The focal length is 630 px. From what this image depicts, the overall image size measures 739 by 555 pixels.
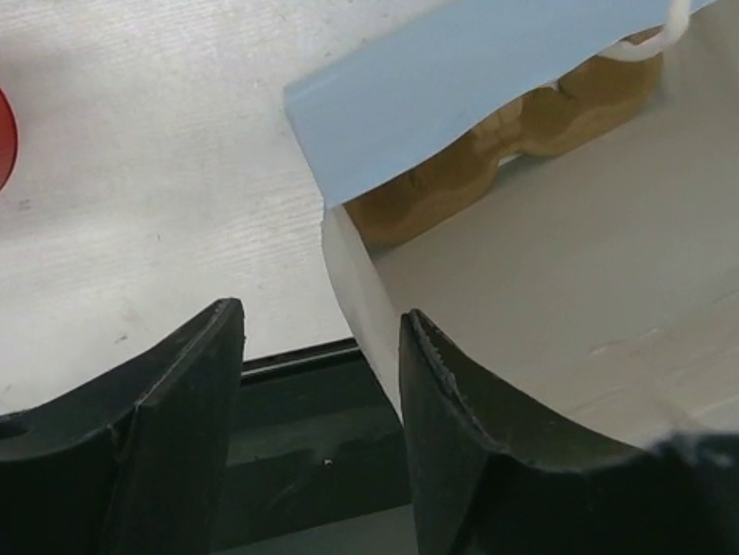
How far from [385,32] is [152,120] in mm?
153

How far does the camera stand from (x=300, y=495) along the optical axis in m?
0.48

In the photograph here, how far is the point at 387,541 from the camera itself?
20.17 inches

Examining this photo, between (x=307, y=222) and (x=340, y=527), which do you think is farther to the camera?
(x=340, y=527)

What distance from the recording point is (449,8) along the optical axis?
38.0 cm

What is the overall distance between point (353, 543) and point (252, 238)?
0.865 ft

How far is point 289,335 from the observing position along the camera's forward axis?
43.7 cm

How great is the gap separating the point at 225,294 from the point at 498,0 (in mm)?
254

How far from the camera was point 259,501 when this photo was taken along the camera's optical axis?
1.569 feet

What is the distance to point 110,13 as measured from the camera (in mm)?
349

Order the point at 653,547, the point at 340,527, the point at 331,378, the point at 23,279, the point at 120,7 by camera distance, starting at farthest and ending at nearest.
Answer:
the point at 340,527 → the point at 331,378 → the point at 23,279 → the point at 120,7 → the point at 653,547

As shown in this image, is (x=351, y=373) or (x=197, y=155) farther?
(x=351, y=373)

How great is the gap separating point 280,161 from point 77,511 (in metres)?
0.35

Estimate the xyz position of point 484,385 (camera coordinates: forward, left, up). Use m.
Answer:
(0.096, -0.017, -0.016)

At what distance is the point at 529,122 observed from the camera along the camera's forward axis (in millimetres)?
394

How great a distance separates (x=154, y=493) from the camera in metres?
0.09

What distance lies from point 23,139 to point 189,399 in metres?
0.34

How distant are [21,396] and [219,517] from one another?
0.555 ft

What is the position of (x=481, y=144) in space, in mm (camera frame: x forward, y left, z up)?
(388, -69, 83)

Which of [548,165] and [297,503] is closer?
[548,165]

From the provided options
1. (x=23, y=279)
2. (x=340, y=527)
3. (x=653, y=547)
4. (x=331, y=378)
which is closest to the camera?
(x=653, y=547)

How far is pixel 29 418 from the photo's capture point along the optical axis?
7.9cm

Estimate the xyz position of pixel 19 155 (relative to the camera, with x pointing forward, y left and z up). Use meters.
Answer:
(0.366, 0.213, 0.074)
